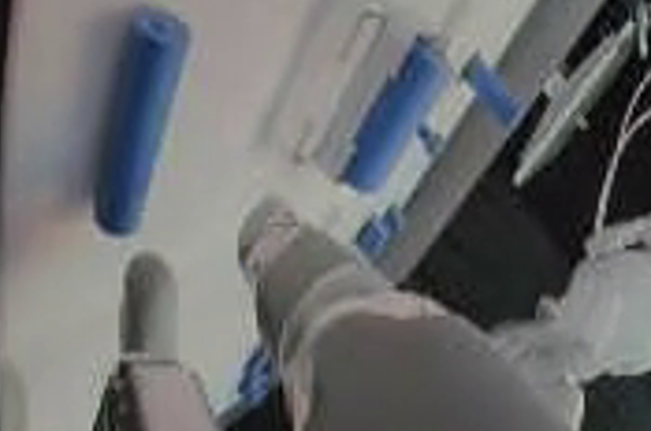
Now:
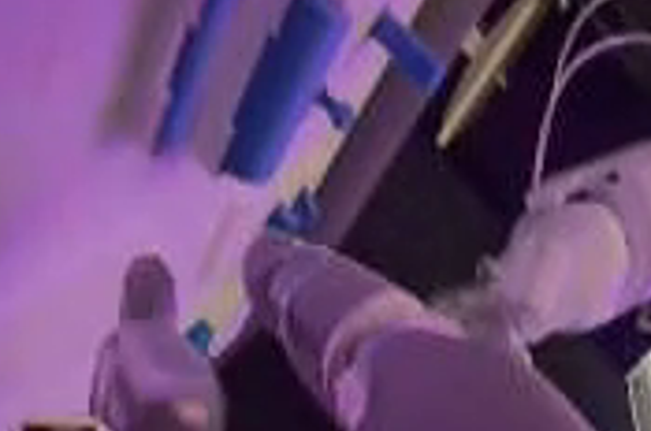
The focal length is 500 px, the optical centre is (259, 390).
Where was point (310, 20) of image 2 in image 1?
[421, 67]
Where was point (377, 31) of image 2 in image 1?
[467, 73]
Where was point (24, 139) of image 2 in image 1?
[204, 131]
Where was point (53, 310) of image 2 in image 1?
[192, 274]
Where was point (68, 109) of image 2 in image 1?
[237, 114]
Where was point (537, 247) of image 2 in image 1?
[594, 290]
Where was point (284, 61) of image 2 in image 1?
[397, 98]
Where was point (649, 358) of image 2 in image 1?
out of view
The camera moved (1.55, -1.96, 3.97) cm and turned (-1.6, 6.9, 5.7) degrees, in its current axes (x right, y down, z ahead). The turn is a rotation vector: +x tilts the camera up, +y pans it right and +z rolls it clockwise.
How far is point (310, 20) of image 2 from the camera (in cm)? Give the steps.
Match in image 1: (421, 67)
Lens distortion: too large to triangulate
Estimated depth: about 14.0 cm
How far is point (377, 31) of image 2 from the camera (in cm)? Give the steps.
Match in image 1: (467, 73)
Lens distortion: too large to triangulate
Estimated depth: about 24.2 cm
